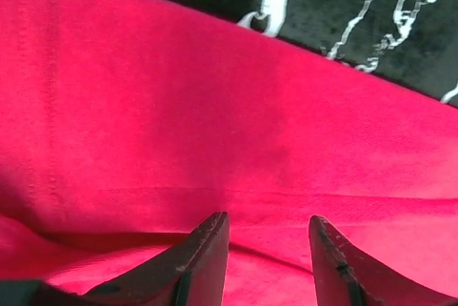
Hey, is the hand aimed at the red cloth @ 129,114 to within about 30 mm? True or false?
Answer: false
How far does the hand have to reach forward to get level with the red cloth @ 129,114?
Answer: around 0.7 in
